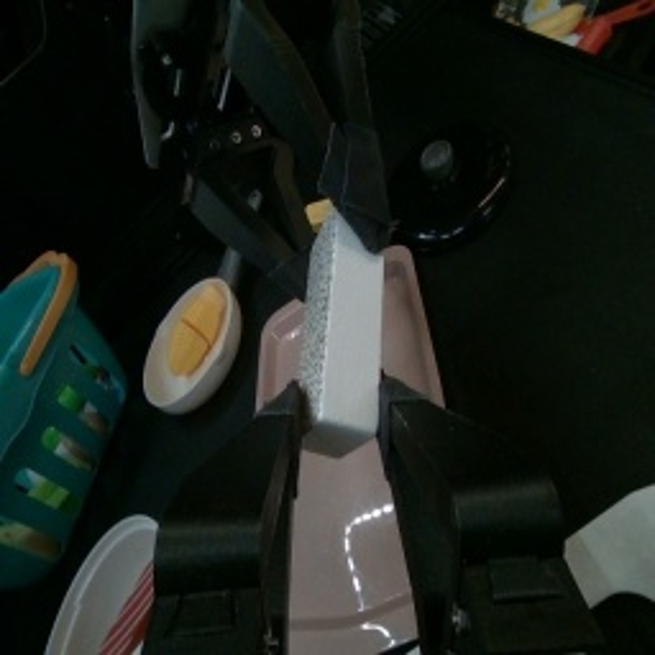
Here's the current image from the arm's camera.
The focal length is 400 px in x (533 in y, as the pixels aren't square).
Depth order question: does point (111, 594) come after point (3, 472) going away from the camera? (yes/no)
no
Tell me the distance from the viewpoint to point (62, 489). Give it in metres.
0.428 m
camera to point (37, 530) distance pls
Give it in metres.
0.406 m
